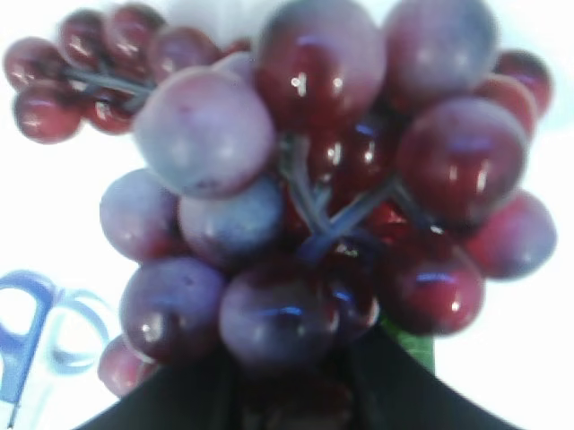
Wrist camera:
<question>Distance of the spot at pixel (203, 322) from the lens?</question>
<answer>Roughly 7.9 cm.</answer>
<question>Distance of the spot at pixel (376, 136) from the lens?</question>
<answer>Roughly 8.9 cm.</answer>
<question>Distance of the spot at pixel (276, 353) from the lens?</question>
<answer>Roughly 7.2 cm.</answer>
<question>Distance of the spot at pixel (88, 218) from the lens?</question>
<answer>Roughly 16.1 cm.</answer>
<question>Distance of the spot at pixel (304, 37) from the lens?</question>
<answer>Roughly 7.6 cm.</answer>
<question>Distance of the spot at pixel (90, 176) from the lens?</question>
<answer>Roughly 15.6 cm.</answer>
